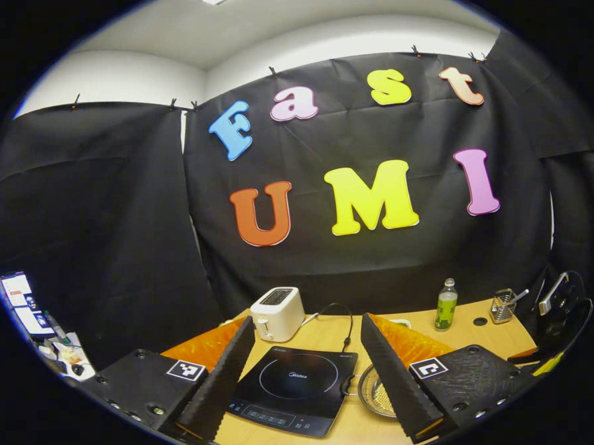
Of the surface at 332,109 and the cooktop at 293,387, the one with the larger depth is the surface at 332,109.
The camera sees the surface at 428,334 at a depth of 474 mm.
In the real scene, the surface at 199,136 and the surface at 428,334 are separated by 1505 mm, point to point.
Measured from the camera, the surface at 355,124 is 751 mm away.
